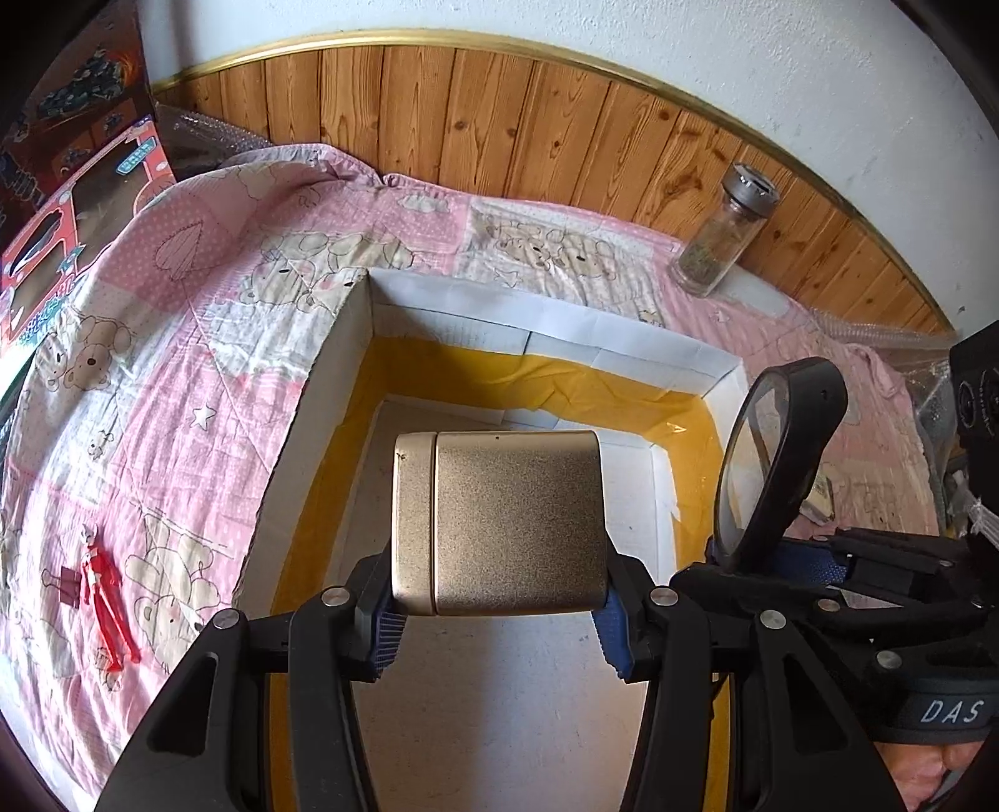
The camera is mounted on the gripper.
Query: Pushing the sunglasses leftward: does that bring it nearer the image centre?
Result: yes
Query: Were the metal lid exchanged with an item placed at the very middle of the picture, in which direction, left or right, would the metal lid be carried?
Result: left
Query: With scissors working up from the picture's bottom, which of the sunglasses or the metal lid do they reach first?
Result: the sunglasses
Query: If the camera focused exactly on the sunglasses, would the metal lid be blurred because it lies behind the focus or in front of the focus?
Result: behind the focus
